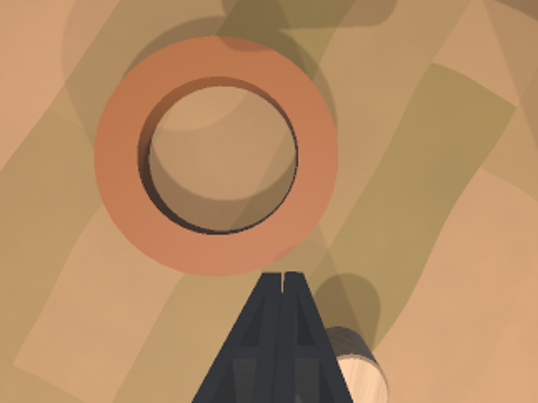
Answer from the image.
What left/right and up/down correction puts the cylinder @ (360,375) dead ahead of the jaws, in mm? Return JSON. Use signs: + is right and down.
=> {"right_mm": 27, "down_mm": 107}
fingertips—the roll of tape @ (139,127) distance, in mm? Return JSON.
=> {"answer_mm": 159}
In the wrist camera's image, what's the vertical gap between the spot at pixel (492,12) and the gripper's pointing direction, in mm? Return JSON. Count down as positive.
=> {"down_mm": -29}
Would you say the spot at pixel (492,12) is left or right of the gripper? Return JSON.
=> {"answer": "right"}
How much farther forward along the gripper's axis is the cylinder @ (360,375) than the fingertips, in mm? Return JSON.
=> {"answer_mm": 77}
